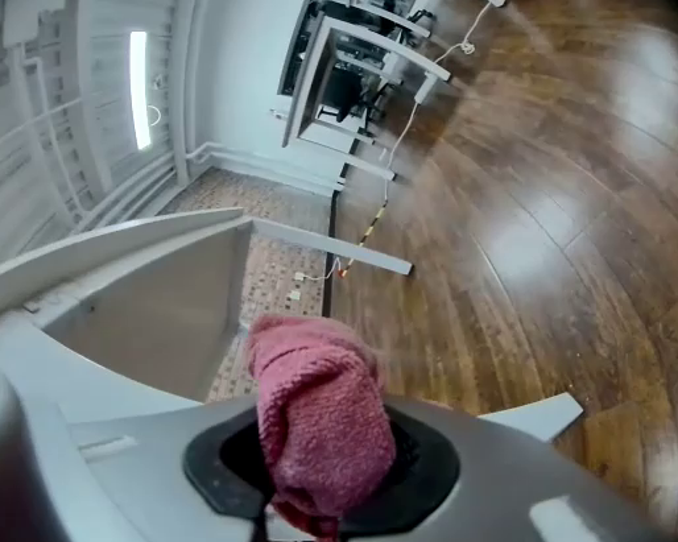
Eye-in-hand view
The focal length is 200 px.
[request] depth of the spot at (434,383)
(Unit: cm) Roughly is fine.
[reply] roughly 55 cm
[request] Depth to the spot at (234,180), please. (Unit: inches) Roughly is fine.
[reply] roughly 119 in
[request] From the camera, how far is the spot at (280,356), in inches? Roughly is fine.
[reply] roughly 3 in
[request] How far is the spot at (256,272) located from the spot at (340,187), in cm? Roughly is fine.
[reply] roughly 205 cm
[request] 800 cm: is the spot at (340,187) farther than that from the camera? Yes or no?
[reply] no
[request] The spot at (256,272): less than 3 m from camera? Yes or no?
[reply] yes
